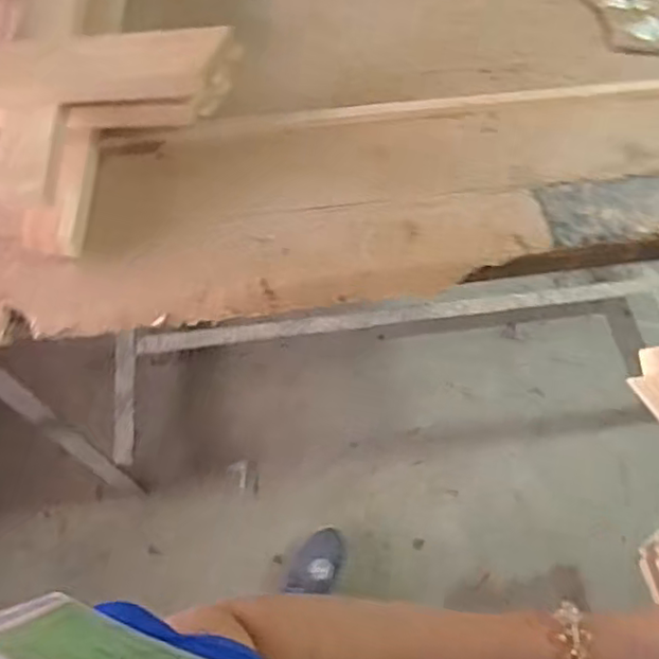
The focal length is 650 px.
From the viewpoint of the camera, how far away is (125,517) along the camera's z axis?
50.16 inches

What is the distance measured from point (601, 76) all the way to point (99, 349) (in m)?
1.14

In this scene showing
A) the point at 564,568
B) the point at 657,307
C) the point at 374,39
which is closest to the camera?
the point at 374,39

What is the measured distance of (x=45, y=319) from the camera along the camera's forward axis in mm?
636

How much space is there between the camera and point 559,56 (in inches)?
29.71

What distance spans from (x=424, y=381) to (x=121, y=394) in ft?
2.02

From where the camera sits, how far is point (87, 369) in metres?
1.45

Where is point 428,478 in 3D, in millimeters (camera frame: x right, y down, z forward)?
(197, 289, 1297)

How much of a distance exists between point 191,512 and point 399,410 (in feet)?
1.49

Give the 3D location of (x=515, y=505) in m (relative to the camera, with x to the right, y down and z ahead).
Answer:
(0.361, 0.337, 1.273)

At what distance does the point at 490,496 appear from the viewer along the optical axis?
4.182ft

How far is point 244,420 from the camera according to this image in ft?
4.45

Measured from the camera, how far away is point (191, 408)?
1358 mm

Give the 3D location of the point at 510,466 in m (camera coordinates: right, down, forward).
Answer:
(0.355, 0.265, 1.283)

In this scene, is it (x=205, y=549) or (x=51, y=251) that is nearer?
(x=51, y=251)

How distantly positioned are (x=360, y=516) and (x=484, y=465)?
0.26 meters

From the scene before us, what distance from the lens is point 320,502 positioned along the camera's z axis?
1311mm

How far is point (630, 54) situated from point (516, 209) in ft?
0.95

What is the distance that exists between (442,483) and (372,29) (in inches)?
33.96

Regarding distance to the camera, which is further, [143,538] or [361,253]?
[143,538]

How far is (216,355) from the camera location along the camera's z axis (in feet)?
4.54

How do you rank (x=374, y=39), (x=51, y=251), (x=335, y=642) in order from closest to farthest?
(x=335, y=642) → (x=51, y=251) → (x=374, y=39)

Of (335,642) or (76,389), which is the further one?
(76,389)
